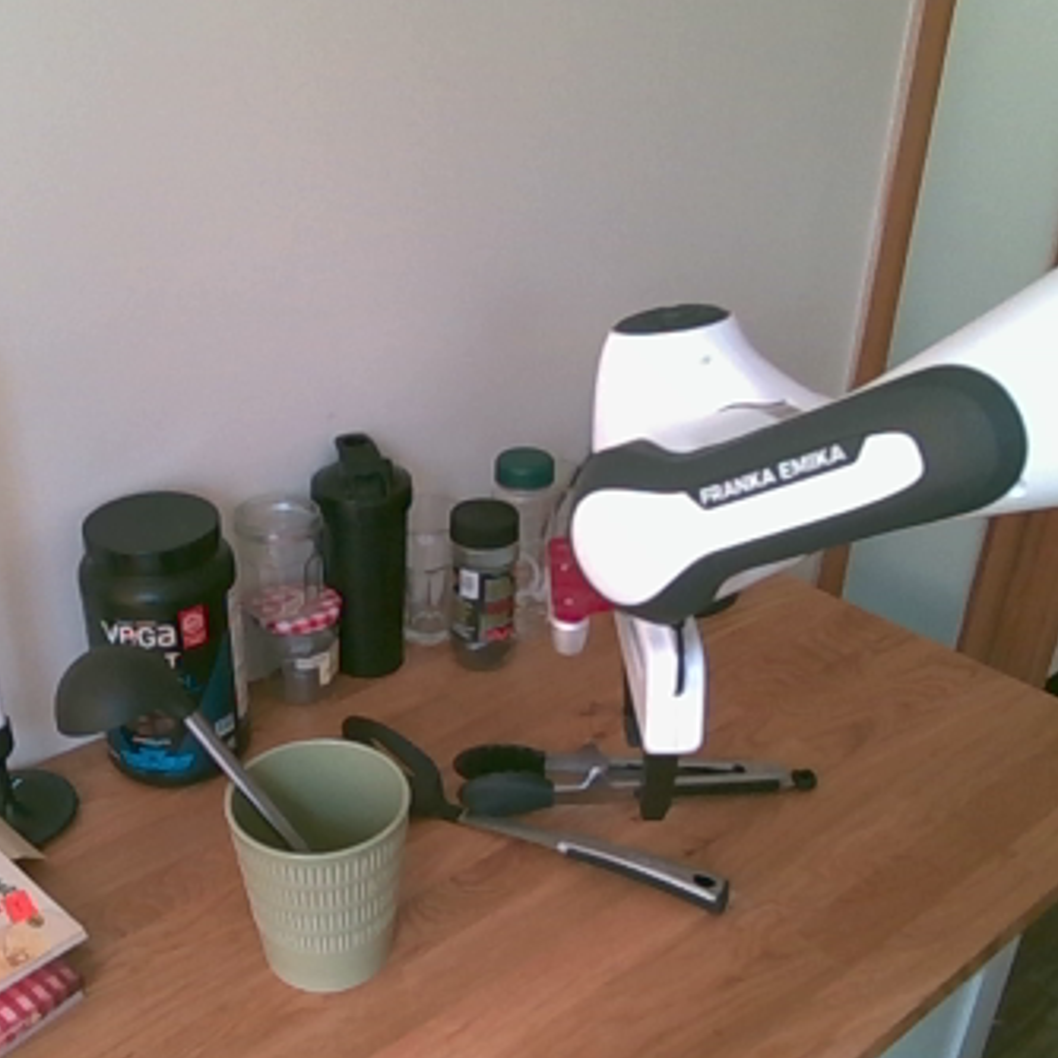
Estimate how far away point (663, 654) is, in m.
0.758
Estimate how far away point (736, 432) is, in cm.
66.5
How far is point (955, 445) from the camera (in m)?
0.503
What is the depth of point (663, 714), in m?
0.768
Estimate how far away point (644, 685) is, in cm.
76.7
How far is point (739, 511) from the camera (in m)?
0.591
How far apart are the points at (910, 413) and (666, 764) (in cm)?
37.5
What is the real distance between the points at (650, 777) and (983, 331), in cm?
41.2
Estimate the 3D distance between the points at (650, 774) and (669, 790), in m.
0.022
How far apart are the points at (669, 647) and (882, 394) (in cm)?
25.6
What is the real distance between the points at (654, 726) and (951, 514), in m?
0.279
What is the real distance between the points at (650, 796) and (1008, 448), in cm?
41.8
